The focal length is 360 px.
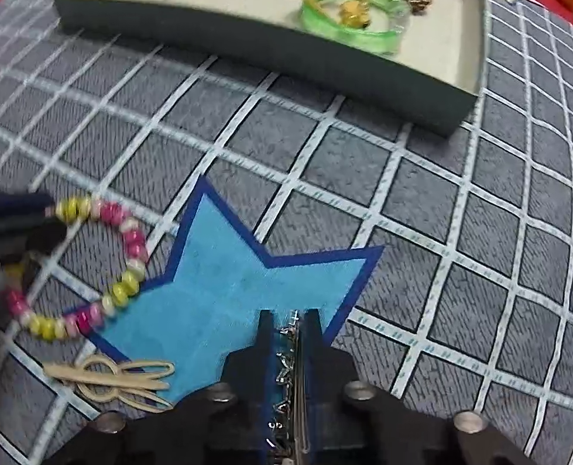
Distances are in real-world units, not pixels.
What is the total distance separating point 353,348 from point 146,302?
0.09m

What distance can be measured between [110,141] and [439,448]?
0.611 feet

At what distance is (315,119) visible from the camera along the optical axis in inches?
6.97

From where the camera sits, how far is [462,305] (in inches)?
5.73

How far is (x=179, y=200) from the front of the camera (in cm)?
15.5

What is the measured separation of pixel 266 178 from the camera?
16.2cm

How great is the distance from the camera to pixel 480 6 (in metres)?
0.20

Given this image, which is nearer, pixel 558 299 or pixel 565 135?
pixel 558 299

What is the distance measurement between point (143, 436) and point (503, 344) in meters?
0.15

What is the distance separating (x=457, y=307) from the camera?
0.474 feet

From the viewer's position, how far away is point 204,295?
5.50 inches

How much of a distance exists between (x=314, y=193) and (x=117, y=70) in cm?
14.3

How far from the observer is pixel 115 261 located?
0.466 feet

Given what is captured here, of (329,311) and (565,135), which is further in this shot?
(565,135)

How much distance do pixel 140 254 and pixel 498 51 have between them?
28.8 cm

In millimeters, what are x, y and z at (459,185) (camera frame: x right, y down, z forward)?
(89, -24, 168)

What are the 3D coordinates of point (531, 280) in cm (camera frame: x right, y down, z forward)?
(12.3, 2.4, 15.0)

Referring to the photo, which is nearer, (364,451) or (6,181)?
(364,451)

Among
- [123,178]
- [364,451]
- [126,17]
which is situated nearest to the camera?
[364,451]

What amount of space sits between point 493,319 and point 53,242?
7.98 inches

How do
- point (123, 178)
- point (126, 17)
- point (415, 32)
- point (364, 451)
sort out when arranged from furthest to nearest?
point (415, 32) > point (126, 17) > point (123, 178) > point (364, 451)

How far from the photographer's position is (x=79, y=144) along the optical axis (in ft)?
0.54

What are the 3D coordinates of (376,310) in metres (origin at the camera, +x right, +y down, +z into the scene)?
(0.037, 0.032, 0.141)
